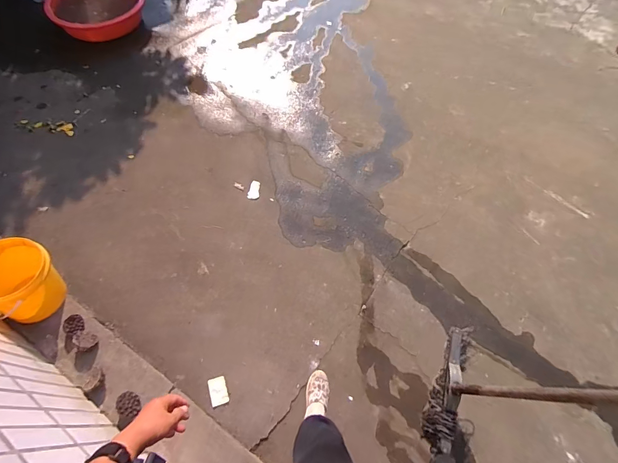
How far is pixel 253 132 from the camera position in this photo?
6.756 feet

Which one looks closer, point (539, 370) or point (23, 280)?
point (23, 280)

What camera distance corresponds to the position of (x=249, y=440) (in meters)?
1.460

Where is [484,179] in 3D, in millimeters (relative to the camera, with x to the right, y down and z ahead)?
(966, -289, 2057)

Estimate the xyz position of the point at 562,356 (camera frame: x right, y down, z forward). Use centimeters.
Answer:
(113.0, 56.4, 169.8)

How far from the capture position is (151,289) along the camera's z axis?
1.610 meters

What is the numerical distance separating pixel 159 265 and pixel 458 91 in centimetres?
214.5

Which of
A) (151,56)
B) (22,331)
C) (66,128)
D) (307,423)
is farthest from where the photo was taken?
(151,56)

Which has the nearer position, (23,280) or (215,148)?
(23,280)

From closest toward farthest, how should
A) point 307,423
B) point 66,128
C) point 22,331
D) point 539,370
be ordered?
point 307,423 → point 22,331 → point 539,370 → point 66,128

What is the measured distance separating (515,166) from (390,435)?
1.671 m

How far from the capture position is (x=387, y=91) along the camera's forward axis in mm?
2355

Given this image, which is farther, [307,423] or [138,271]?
[138,271]

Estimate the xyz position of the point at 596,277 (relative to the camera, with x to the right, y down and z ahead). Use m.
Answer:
(1.444, 0.233, 1.925)

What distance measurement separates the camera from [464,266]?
5.941ft

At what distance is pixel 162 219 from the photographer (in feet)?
5.642

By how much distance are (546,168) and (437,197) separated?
2.683ft

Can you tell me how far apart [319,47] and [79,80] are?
5.374 ft

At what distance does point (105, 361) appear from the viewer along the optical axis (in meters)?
1.405

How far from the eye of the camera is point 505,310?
1753mm

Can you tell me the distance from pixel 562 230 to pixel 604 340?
55.3cm

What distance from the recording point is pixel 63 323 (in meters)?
1.437

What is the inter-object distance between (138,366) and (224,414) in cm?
42.3
